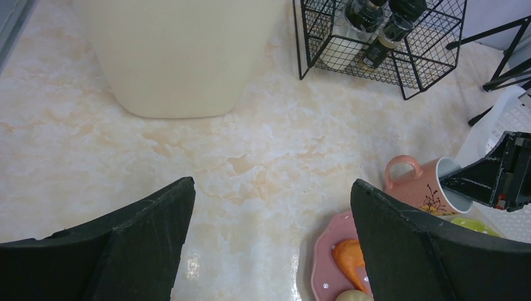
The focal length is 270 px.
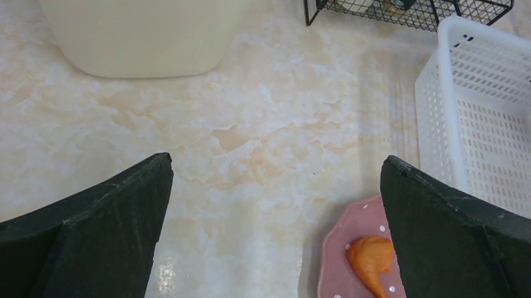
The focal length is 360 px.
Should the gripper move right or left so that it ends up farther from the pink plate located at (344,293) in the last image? left
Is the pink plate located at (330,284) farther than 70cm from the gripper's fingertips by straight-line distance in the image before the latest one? no
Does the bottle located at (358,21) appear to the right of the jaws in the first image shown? yes
